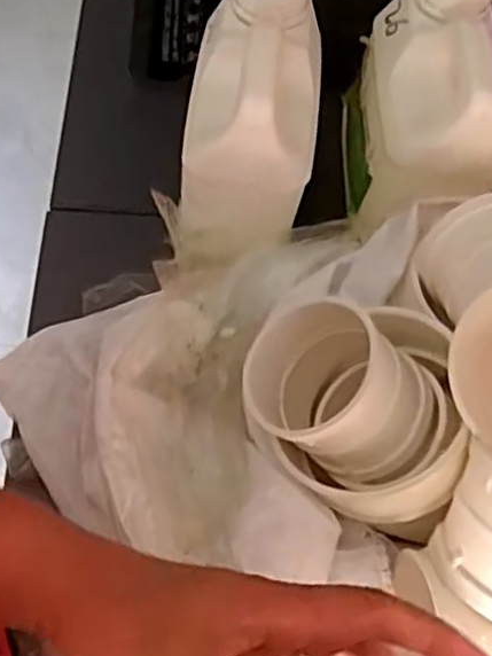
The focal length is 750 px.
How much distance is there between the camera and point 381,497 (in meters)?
0.396

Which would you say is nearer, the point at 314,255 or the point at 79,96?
the point at 314,255

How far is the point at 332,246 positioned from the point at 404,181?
0.203 ft

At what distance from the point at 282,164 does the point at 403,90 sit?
0.101 meters

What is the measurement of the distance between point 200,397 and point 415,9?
0.275m

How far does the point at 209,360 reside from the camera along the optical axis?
0.468 metres

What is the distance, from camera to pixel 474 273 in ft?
1.348

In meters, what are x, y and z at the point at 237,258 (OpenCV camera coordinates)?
(-0.007, -0.048, 0.495)

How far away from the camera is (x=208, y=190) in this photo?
17.91 inches

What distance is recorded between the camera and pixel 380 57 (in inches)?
19.22

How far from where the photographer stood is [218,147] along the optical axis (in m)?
0.422

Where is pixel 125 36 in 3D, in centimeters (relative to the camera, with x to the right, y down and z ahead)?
(-10.0, -24.3, 59.5)

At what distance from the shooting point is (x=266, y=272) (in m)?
0.494

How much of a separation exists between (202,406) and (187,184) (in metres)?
0.137

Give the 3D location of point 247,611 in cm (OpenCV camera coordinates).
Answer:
(-0.1, 10.0, 28.0)

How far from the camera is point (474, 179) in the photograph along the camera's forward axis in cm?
44.2

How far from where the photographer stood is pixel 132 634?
25.9 centimetres

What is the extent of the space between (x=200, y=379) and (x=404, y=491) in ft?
0.446

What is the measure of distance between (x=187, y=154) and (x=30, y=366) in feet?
0.555
